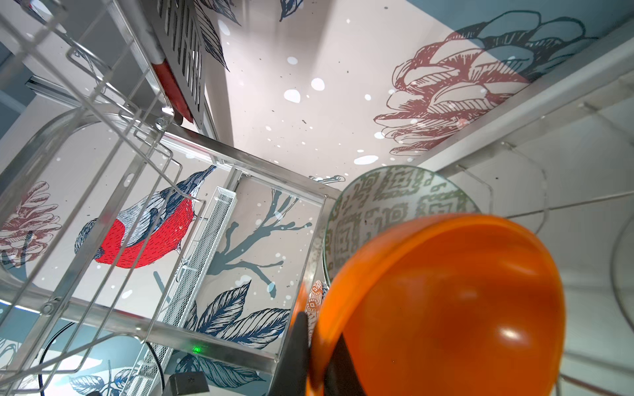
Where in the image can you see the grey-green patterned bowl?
(394, 195)

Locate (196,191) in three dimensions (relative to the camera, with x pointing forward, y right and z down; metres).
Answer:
(0.673, -0.361, -0.010)

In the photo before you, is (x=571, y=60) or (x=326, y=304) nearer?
(x=326, y=304)

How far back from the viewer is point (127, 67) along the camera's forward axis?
17.7cm

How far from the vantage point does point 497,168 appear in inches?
8.94

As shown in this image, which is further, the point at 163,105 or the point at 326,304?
the point at 163,105

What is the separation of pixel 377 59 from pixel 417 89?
68 millimetres

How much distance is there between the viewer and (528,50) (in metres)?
0.225

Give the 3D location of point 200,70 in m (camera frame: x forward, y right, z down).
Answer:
(0.281, -0.146, -0.148)

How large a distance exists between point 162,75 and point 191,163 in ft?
1.853

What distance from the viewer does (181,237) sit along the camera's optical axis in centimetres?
63.5

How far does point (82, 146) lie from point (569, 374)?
98.3cm

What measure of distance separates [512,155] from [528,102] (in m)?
0.054

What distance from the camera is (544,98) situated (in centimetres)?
20.5

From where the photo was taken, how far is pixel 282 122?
1.574 ft

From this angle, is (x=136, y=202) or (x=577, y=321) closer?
(x=577, y=321)

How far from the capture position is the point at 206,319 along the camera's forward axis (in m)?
0.603

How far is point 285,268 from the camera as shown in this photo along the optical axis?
681mm
